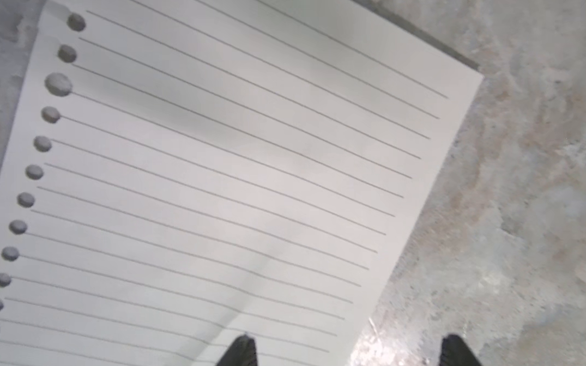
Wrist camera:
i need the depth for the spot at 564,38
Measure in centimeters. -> The z-distance from the camera to the spot at 564,38 is 12.7 centimeters.
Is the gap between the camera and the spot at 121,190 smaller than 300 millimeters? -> yes
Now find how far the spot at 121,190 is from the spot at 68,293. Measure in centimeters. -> Measured point to point, the spot at 68,293 and the spot at 121,190 are 4.4 centimeters apart.
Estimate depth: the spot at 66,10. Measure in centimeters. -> The spot at 66,10 appears at a camera distance of 12.2 centimeters.
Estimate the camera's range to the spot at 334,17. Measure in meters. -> The z-distance from the camera to the spot at 334,17 is 0.123 meters.
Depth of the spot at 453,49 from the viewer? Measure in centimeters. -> The camera is separated from the spot at 453,49 by 12.8 centimeters.
